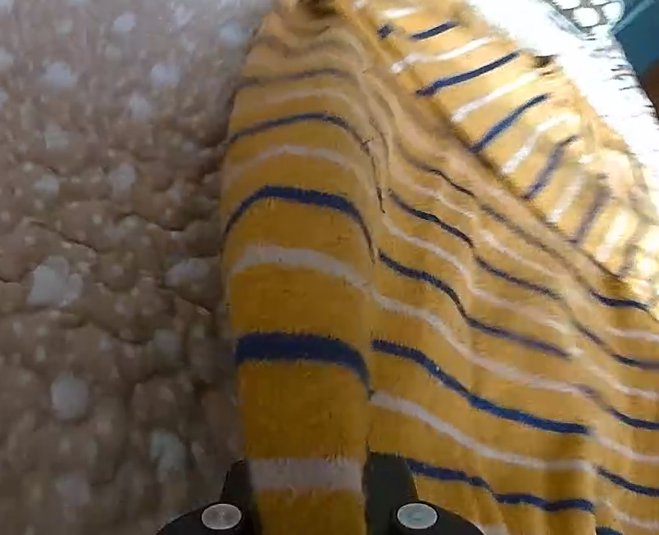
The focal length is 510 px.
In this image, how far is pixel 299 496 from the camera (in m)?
0.079

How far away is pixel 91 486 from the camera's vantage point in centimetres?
11.6

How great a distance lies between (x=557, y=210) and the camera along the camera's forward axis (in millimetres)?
302

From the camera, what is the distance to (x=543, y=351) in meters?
0.215

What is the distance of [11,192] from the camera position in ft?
0.480

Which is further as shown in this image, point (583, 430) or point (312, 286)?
point (583, 430)

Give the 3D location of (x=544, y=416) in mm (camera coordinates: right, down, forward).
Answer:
(91, 62, 192)

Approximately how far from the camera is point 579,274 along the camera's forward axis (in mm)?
287

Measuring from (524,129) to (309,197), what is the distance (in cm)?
24.7

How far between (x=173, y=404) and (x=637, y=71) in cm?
366.9

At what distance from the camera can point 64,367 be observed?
12.9 centimetres

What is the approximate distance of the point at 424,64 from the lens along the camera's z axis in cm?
27.5

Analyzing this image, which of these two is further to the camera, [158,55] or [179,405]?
[158,55]

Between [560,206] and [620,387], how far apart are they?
0.404 ft

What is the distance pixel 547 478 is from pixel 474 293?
3.29 inches

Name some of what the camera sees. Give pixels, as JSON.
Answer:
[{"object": "yellow knit sweater", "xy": [453, 260]}]

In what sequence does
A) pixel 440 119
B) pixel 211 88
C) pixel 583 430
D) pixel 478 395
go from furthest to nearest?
pixel 440 119 > pixel 211 88 > pixel 583 430 > pixel 478 395

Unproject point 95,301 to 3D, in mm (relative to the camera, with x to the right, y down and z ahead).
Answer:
(-73, 10, 146)
